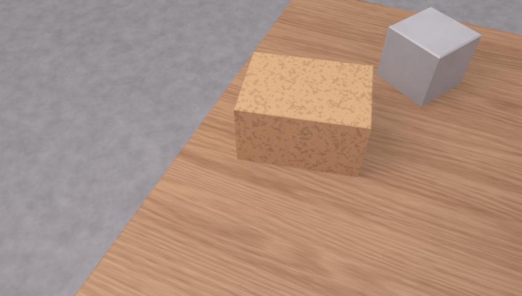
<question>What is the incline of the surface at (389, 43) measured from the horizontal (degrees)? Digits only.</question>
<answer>90</answer>
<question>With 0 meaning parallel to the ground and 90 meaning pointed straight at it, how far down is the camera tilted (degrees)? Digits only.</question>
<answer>49</answer>
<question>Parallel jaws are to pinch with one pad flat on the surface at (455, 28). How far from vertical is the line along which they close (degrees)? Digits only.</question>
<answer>0</answer>
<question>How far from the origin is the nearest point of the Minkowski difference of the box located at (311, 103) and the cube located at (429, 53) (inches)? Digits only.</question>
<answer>2</answer>
